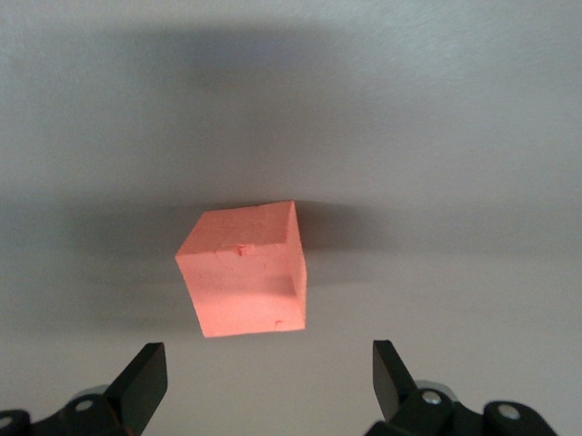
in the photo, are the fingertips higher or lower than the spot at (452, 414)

In the photo, the fingertips appear higher than the spot at (452, 414).

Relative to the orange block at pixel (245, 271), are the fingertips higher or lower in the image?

The fingertips are lower in the image.

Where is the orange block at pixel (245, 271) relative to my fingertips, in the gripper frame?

Measured from the fingertips in the end effector's frame, the orange block at pixel (245, 271) lies 0.016 m left, 0.026 m up and 0.039 m forward.

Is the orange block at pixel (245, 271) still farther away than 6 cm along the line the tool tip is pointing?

no

